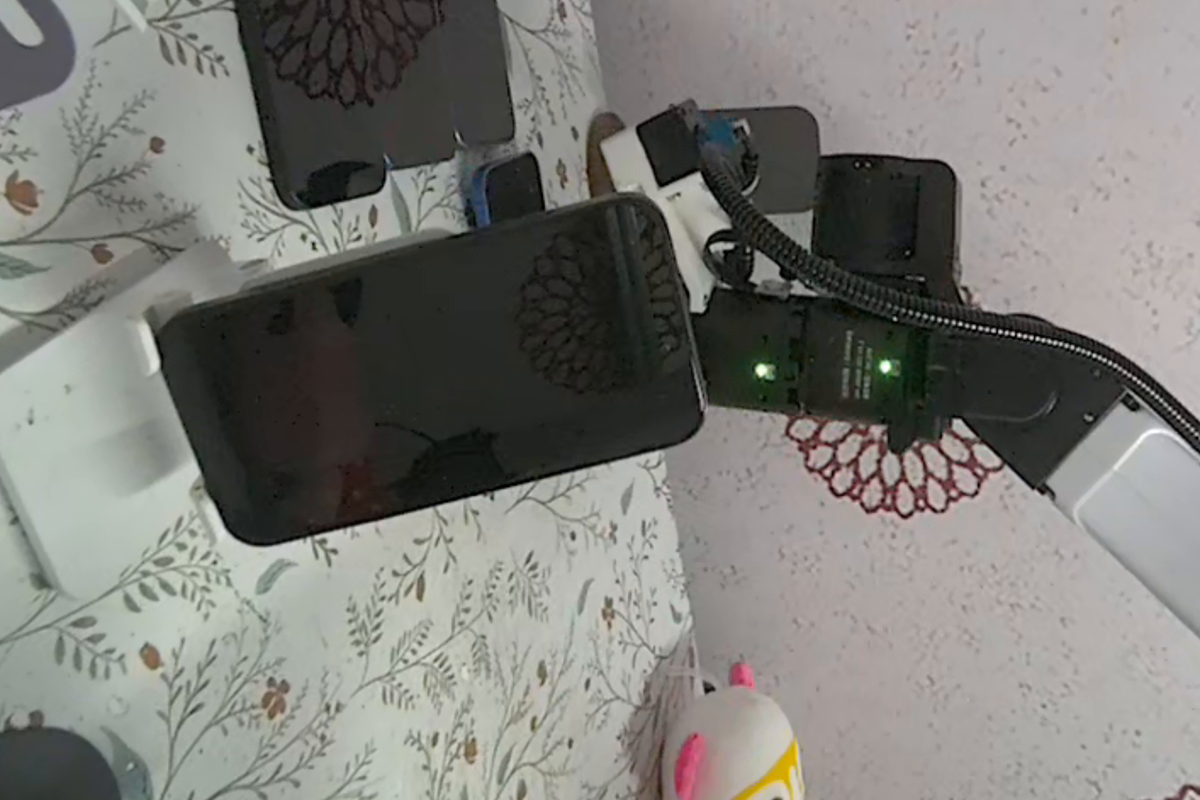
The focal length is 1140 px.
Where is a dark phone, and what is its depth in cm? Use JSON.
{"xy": [479, 360], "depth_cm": 32.0}
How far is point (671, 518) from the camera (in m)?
0.801
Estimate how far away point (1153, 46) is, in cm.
73.6
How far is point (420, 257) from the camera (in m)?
0.311
